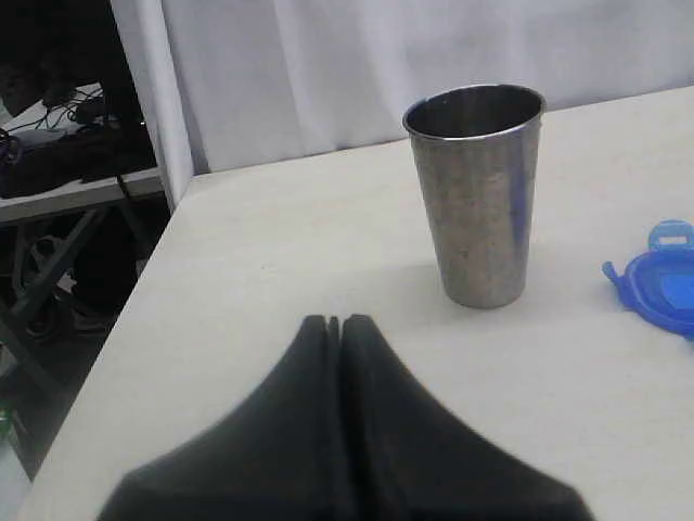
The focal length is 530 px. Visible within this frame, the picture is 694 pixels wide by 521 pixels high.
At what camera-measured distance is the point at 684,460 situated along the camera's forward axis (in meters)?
0.28

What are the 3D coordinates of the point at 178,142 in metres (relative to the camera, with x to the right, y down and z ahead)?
(-0.208, -0.116, 0.669)

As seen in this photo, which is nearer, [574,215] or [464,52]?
[574,215]

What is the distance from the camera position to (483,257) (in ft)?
1.20

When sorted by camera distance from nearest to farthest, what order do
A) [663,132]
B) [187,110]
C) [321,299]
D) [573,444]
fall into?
[573,444] < [321,299] < [663,132] < [187,110]

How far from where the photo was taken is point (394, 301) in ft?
1.39

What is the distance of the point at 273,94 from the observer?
0.65 meters

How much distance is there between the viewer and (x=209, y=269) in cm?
51.7

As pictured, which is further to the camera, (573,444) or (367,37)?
(367,37)

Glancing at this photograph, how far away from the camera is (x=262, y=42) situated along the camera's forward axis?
0.62m

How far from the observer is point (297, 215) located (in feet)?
1.88

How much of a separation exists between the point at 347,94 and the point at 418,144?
1.142ft

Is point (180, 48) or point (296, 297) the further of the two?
point (180, 48)

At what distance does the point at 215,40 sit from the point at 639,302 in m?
0.51

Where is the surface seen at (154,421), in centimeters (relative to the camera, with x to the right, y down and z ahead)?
(-13.1, 12.7, 37.0)

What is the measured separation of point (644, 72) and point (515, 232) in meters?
0.42

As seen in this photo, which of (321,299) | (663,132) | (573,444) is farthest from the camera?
(663,132)

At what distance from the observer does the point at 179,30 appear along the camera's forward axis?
0.61 m

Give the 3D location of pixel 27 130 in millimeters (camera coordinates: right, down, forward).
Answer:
(-656, -217, 1115)

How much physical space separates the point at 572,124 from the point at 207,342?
46.7 cm

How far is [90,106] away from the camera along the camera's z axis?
1112 millimetres

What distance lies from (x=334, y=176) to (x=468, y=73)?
204 millimetres

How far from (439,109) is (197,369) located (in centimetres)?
26.3
